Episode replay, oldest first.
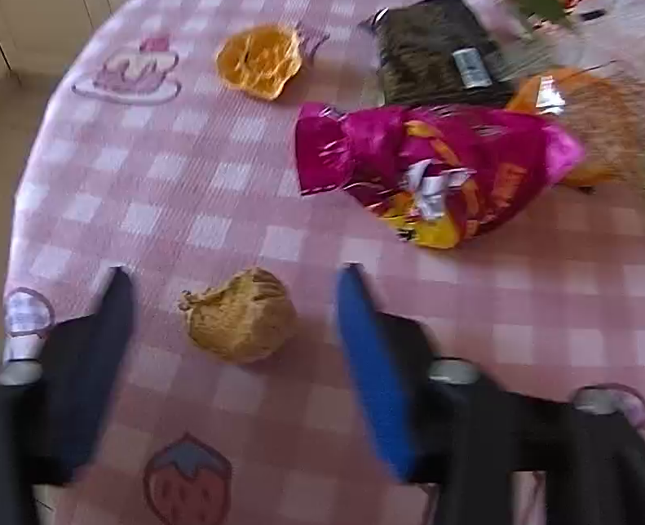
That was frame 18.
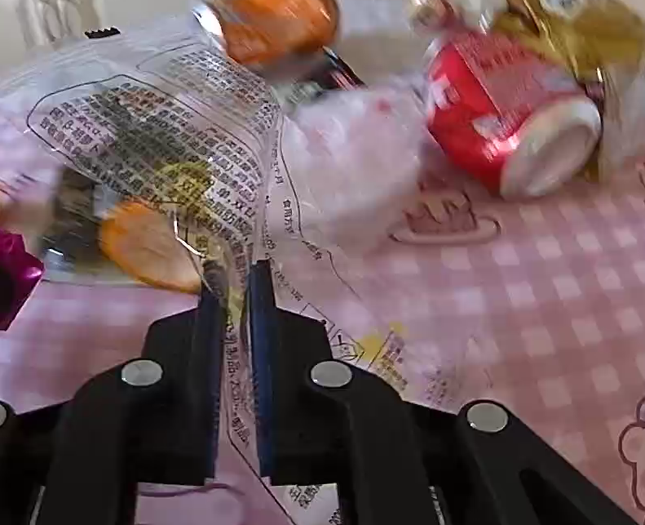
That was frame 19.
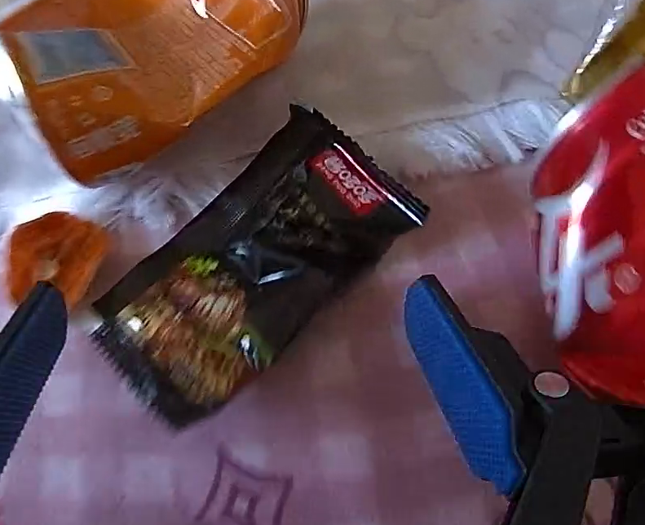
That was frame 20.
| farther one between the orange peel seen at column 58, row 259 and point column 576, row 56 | point column 576, row 56 |
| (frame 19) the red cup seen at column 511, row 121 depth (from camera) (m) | 0.22 |
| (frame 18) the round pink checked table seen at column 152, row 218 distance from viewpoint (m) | 0.16 |
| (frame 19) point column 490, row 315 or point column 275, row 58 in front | point column 490, row 315 |
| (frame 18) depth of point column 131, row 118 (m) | 0.18 |
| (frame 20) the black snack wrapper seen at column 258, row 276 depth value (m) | 0.12 |
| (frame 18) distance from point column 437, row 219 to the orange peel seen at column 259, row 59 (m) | 0.11 |
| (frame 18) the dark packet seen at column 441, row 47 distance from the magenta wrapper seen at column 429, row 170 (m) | 0.08 |
